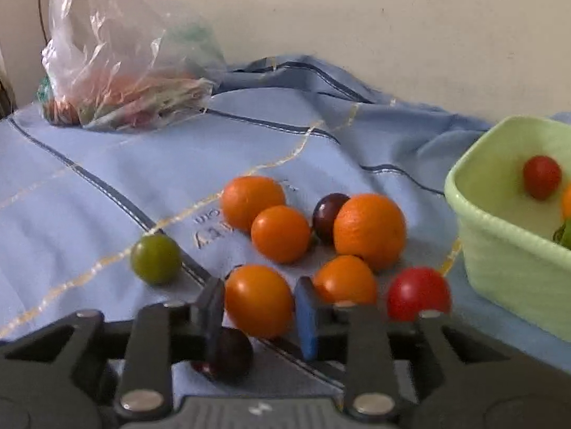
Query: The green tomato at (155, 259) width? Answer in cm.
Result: approximately 2.8cm
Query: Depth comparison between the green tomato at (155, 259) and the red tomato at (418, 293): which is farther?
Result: the green tomato
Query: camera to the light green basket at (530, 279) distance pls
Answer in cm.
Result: approximately 13.2cm
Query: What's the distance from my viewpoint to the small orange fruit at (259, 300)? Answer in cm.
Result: approximately 15.1cm
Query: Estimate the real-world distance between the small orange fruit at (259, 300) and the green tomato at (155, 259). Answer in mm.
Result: approximately 69mm
